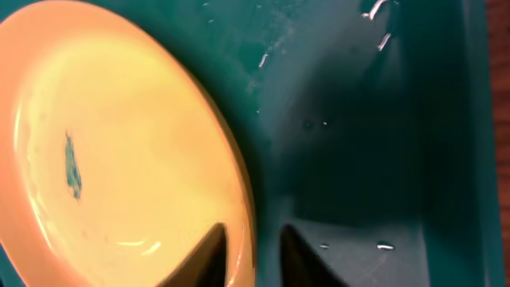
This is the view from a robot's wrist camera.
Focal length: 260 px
lateral correction for the plate at (120, 143)	Left.
